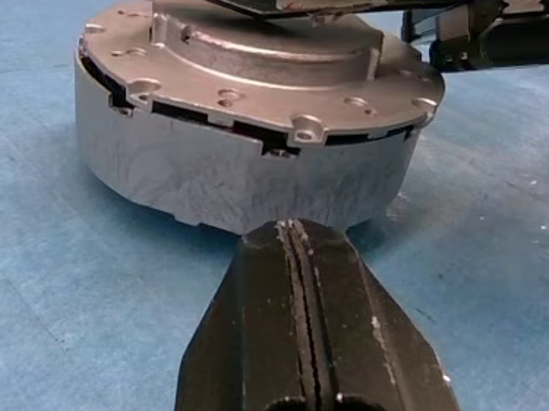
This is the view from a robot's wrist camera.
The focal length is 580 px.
Tell me the distance between the lid seen at (258, 56) and the point at (517, 145).
Options: 8.1 inches | 2.8 inches | 4.8 inches
4.8 inches

The point at (489, 146) and the motor housing seen at (234, 158): distance?
Options: 1.5 inches | 4.7 inches | 2.7 inches
4.7 inches

what depth is the lid seen at (258, 56) at
Options: 4.9 inches | 2.6 inches
4.9 inches

From this vantage point, how far off is the motor housing seen at (234, 158)?
Options: 2.9 inches | 1.9 inches | 4.6 inches
4.6 inches

What's the z-distance of the point at (249, 221) from the camera?
Options: 4.8 inches | 2.8 inches | 8.3 inches | 1.6 inches
4.8 inches

